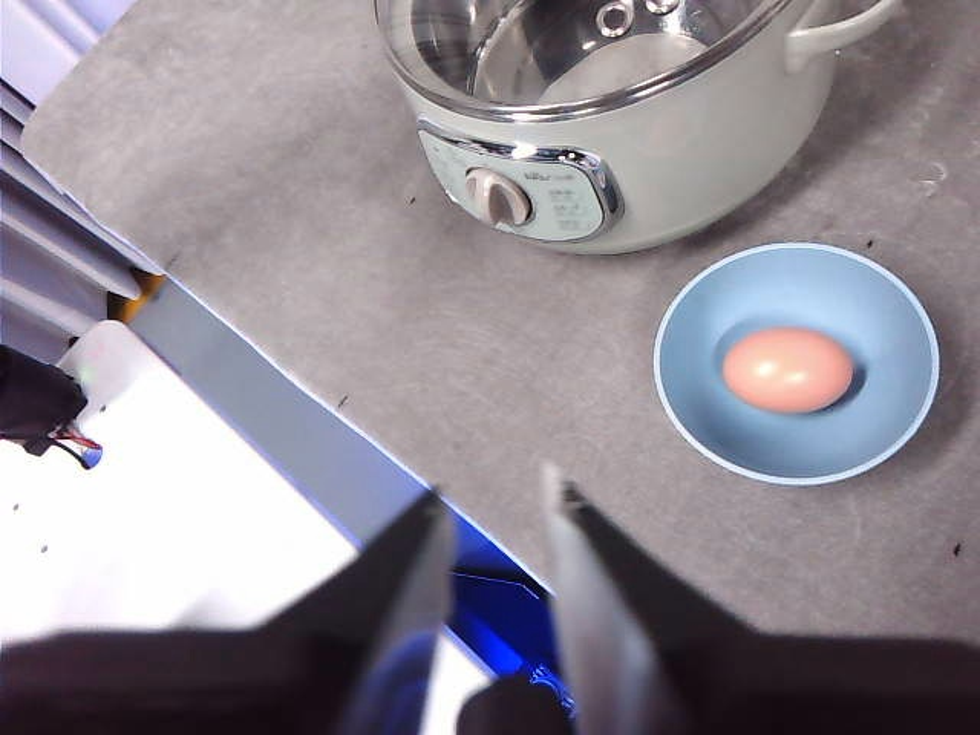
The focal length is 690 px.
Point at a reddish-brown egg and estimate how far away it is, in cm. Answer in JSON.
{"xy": [787, 369], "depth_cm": 33.3}
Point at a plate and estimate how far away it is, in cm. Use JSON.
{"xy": [890, 307], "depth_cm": 32.5}
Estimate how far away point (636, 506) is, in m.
0.370
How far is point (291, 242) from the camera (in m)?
0.526
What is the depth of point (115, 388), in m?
0.544
